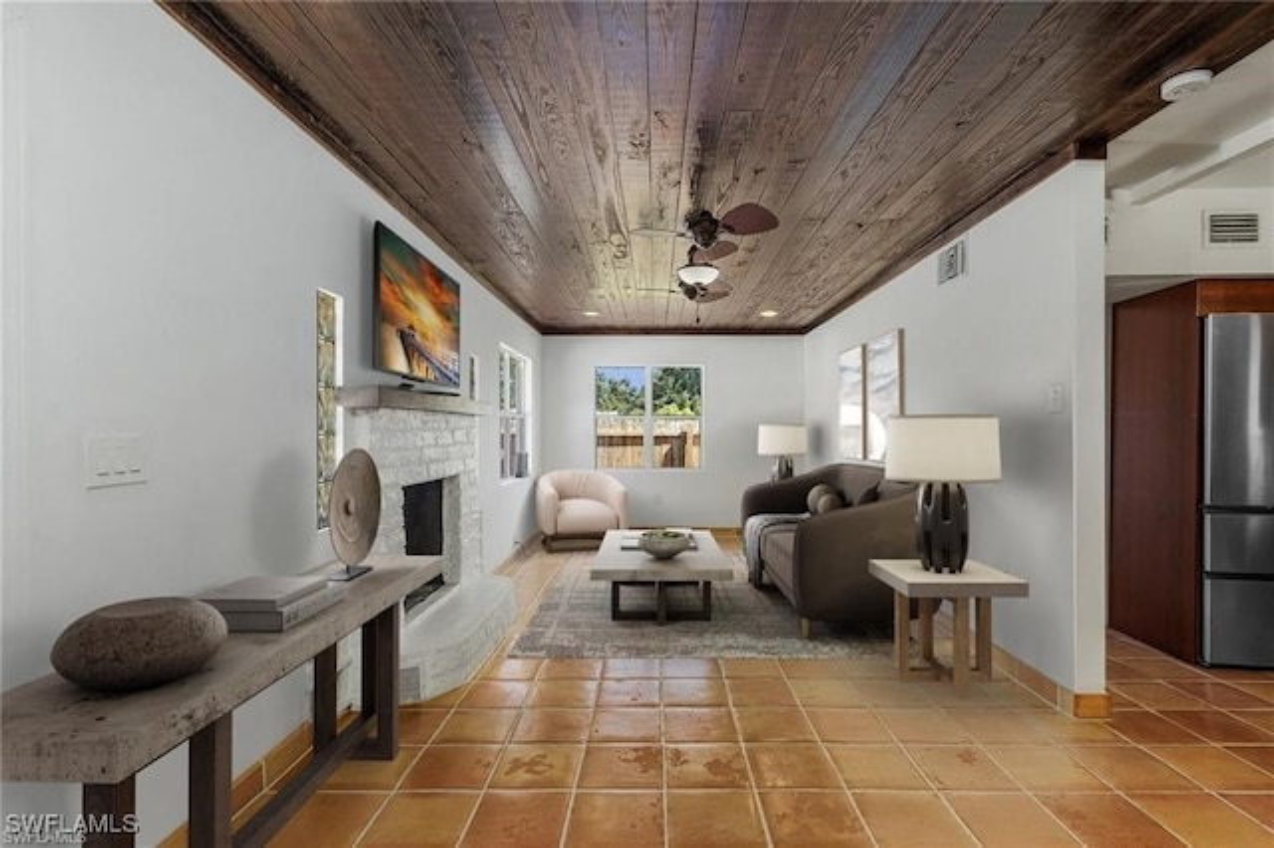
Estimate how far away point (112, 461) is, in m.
1.637
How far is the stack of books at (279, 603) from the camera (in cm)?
178.1
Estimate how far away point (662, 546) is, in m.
4.246
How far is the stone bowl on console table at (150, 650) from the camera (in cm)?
132.0
